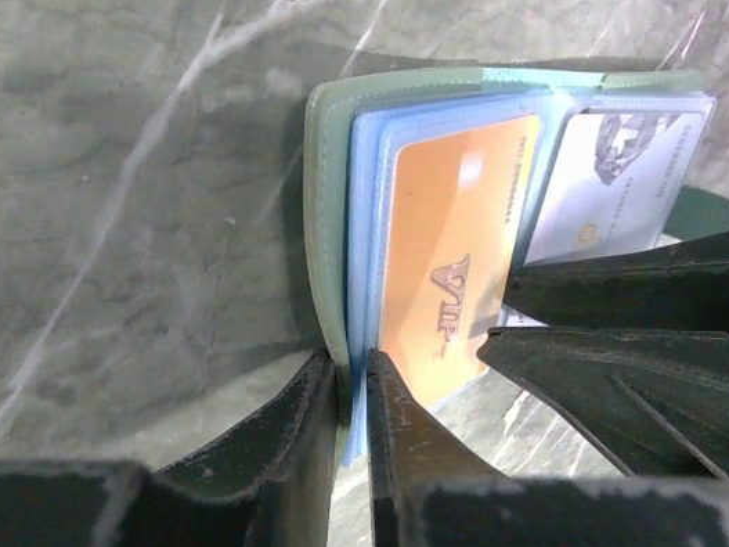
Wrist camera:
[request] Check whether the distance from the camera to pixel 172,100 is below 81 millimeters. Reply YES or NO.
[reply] NO.
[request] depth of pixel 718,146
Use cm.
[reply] About 24.5 centimeters.
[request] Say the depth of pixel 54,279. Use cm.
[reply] About 11.4 centimeters.
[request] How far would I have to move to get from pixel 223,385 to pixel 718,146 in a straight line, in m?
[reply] About 0.221 meters.
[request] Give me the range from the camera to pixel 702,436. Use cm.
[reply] About 15.1 centimeters.
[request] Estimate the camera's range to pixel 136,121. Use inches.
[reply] About 4.3 inches.
